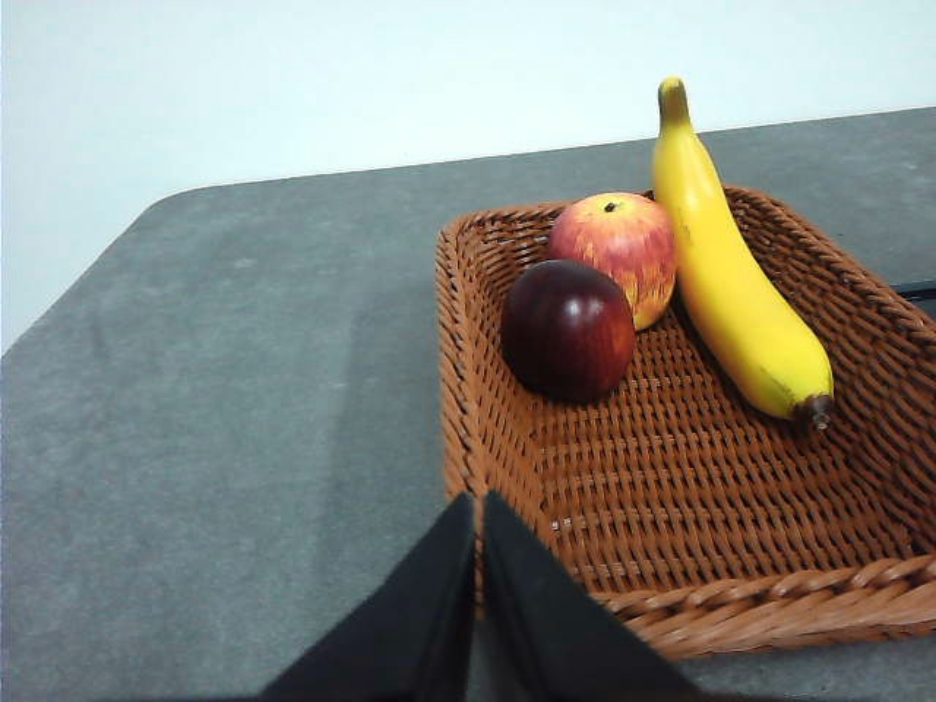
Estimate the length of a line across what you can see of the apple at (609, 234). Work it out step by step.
Actual size ≈ 7.1 cm
Opposite edges: (573, 203), (673, 289)
Apparent size = √((673 - 573)² + (289 - 203)²) = 132 px
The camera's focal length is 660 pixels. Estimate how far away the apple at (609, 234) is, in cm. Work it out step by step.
Distance = focal length × actual size / apparent size = 660 × 7.1 / 132 = 35.5 cm
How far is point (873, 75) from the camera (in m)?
0.718
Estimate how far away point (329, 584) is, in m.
0.257
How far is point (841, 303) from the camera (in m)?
0.304
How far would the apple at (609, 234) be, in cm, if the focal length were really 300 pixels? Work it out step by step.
Distance = focal length × actual size / apparent size = 300 × 7.1 / 132 = 16.1 cm
